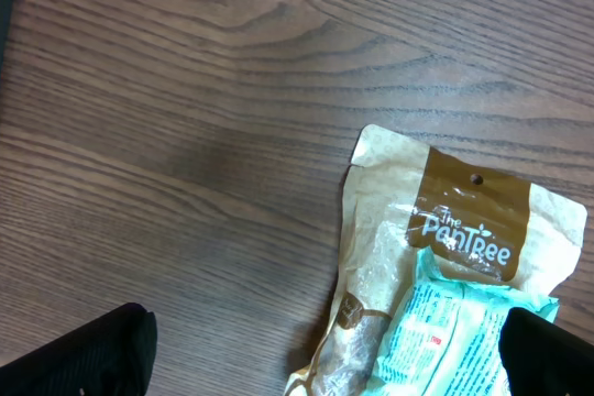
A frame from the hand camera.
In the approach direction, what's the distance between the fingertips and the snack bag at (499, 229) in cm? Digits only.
11.0
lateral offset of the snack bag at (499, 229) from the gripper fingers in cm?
right by 10.6
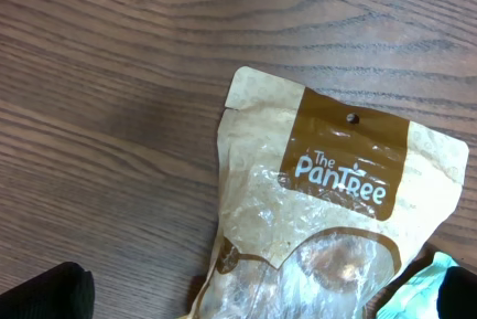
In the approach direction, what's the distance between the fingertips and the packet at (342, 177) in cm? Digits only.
11.0
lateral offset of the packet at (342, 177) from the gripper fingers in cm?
right by 4.8
